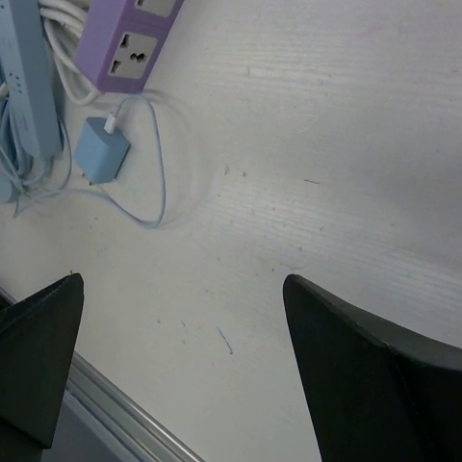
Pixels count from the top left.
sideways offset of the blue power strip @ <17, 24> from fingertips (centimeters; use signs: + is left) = 14.1
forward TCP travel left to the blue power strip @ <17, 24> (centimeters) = 25.7
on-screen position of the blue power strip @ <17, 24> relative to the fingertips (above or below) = above
